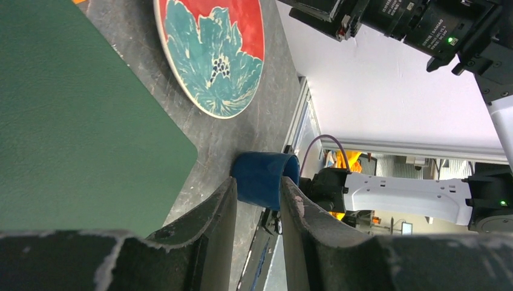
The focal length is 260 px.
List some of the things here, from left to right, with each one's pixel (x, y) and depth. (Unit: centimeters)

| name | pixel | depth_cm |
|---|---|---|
| green mat | [84, 144] | 20.4 |
| red floral plate | [214, 49] | 32.7 |

